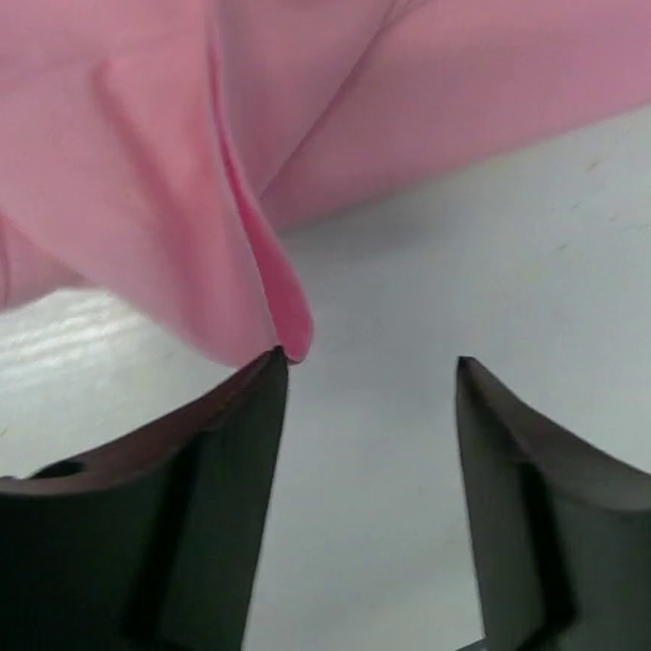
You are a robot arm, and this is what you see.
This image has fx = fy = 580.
Q1. Which side of the fingers is the wrinkled pink cloth near (143, 104) on, and how far over? Tell me briefly.
A1. Maybe 7.6 centimetres left.

Q2. Tell me how much farther the gripper must advance to line up with the wrinkled pink cloth near (143, 104). Tell me briefly.
A2. Still 8.4 centimetres.

